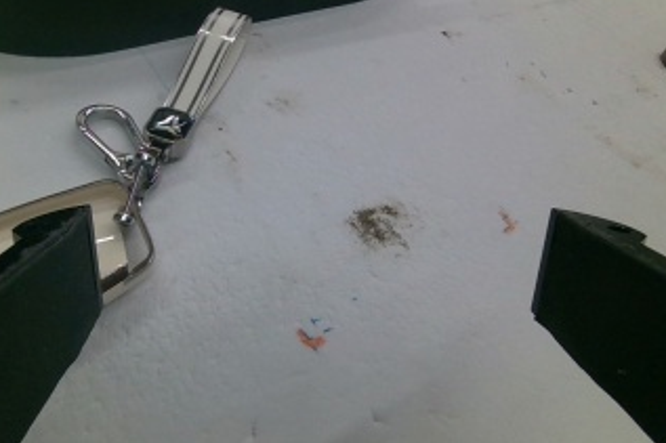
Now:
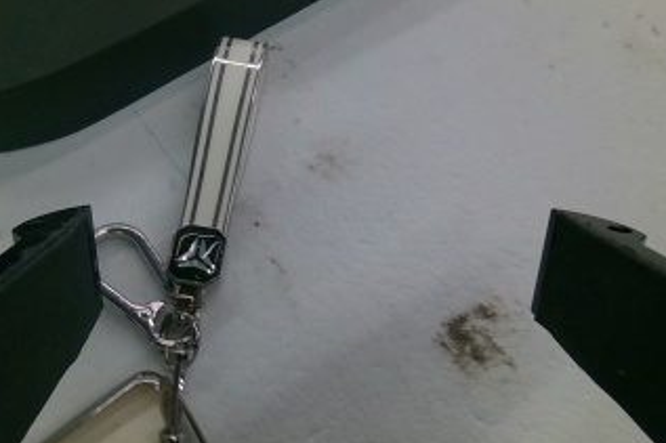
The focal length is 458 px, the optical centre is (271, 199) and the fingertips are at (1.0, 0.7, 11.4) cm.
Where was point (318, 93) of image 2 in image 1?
[284, 64]
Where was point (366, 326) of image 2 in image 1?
[293, 203]
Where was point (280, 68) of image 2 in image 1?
[258, 45]
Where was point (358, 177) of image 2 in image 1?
[304, 115]
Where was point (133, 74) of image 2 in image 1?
[146, 20]
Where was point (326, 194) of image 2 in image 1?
[278, 121]
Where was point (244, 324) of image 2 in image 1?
[196, 186]
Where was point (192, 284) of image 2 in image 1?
[161, 141]
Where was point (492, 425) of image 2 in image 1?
[384, 281]
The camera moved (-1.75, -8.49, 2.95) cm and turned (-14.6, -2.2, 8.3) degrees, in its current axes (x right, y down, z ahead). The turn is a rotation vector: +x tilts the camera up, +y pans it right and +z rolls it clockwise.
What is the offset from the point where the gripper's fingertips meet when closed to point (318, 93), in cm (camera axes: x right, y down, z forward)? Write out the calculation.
Match in image 1: (284, 64)
Lens distortion: small
With the camera's turn undone = (284, 64) rotated by (14.6, 2.2, -8.3) degrees = (273, -78)
Disparity in y = -78 - 93 = -171 px
Pixels from centre = -78 - 199 = -277 px
Depth = (focal length · move down - pixels from centre · move ahead) / disparity = (458 · (-8.49) - (-277) · 2.95) / (-171) = (-3888.42 - (-817.15)) / (-171) = -3071.27 / (-171) = 18.0 cm
Right of the camera = (x - centre x) · depth / focal length = (318 - 271) · 18.0 / 458 = 1.8 cm
Down from the camera = (y - centre y) · depth / focal length = (93 - 199) · 18.0 / 458 = -4.2 cm
Offset = (right, down, depth) - fingertips = (1.8, -4.2, 18.0) - (1.0, 0.7, 11.4) = (0.8, -4.9, 6.6) cm
Between the fingers? no
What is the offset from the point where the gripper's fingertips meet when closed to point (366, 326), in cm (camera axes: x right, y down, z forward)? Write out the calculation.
Match in image 1: (293, 203)
Lens distortion: small
With the camera's turn undone = (293, 203) rotated by (14.6, 2.2, -8.3) degrees = (303, 80)
Disparity in y = 80 - 326 = -246 px
Pixels from centre = 80 - 199 = -119 px
Depth = (focal length · move down - pixels from centre · move ahead) / disparity = (458 · (-8.49) - (-119) · 2.95) / (-246) = (-3888.42 - (-351.05)) / (-246) = -3537.37 / (-246) = 14.4 cm
Right of the camera = (x - centre x) · depth / focal length = (366 - 271) · 14.4 / 458 = 3.0 cm
Down from the camera = (y - centre y) · depth / focal length = (326 - 199) · 14.4 / 458 = 4.0 cm
Offset = (right, down, depth) - fingertips = (3.0, 4.0, 14.4) - (1.0, 0.7, 11.4) = (2.0, 3.3, 3.0) cm
Between the fingers? no
